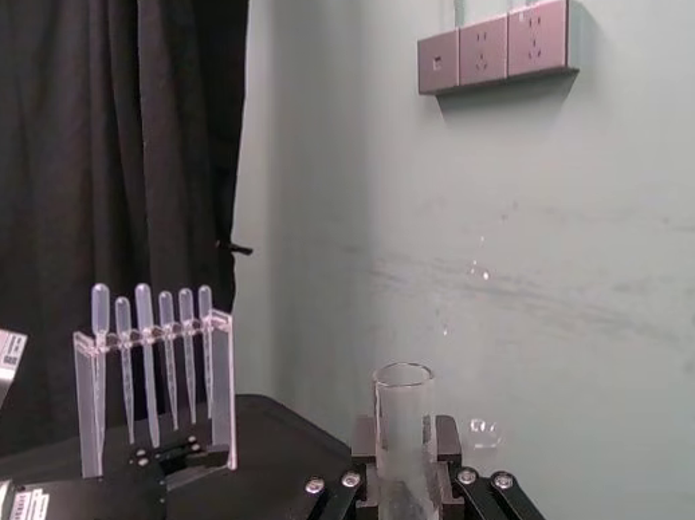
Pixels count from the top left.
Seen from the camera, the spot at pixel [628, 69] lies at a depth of 26 in.
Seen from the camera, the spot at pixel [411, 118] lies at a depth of 38 in.
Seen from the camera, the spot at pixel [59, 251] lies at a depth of 44 in.
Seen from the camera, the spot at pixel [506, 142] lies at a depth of 32 in.
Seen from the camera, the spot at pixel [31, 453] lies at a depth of 27 in.
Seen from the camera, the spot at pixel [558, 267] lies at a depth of 30 in.
